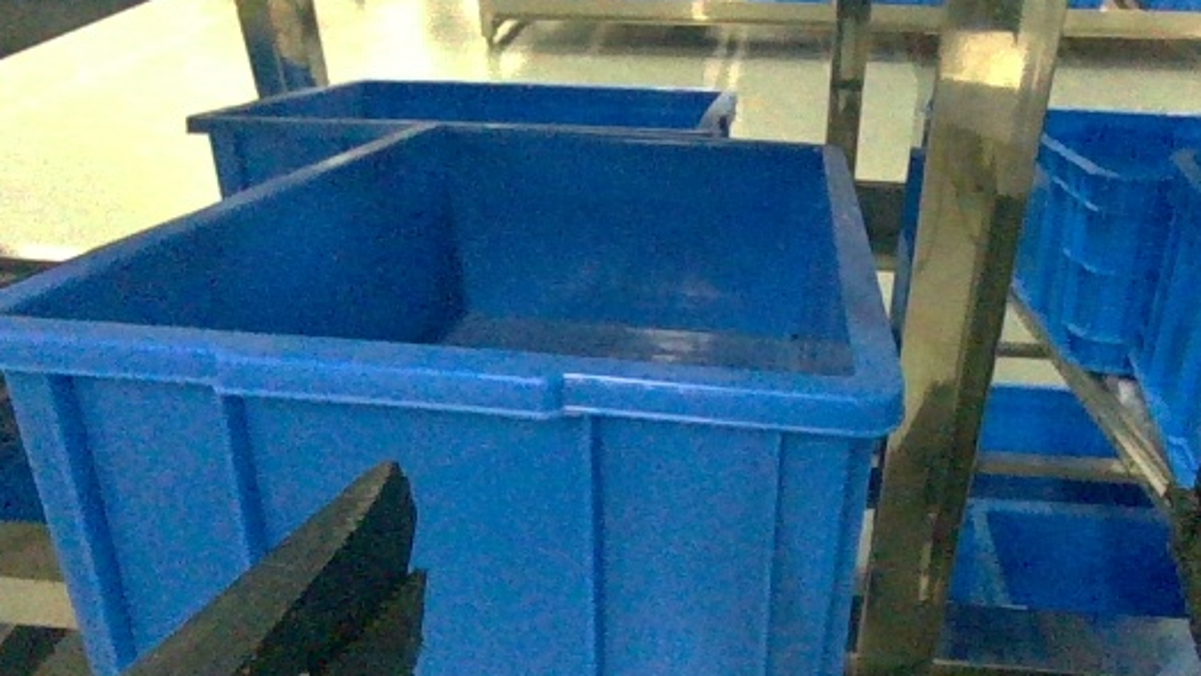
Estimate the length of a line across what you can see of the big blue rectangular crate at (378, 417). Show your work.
Real size: about 33.0 cm
Edges: (9, 393), (873, 450)
Size in pixels = sqrt((873 - 9)^2 + (450 - 393)^2) = 866 px
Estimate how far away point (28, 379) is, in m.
0.341
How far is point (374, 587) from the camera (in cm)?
9.2
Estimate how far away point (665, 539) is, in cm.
34.1
